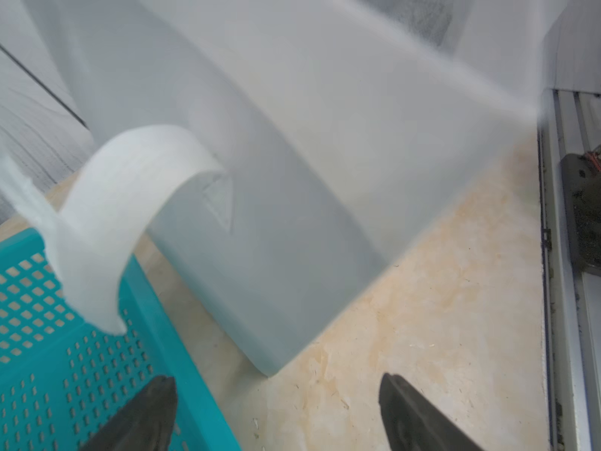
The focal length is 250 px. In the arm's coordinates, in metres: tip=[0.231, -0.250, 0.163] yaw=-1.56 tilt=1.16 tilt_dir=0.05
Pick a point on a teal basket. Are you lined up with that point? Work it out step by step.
Teal basket: at (14, 378)
Where the gripper would land if lowered straight down: (284, 423)
Error right in the image ≈ -0.261 m
Error up in the image ≈ 0.036 m
Image right, in the arm's axes = (cos(yaw), sin(yaw)) = (cos(-1.56), sin(-1.56)) = (0.011, -1.000)
Image up, in the arm's axes = (-sin(yaw), cos(yaw)) = (1.000, 0.011)
Move = error right * image right + error up * image up = -0.261 * (0.011, -1.000) + 0.036 * (1.000, 0.011) = (0.033, 0.261) m
Goal = tip + move = (0.231, -0.250) + (0.033, 0.261) = (0.264, 0.011) m
Length of the move = sqrt(0.033^2 + 0.261^2) = 0.263 m
Lined up (within 0.02 m)? 0.263 >= 0.02, so no
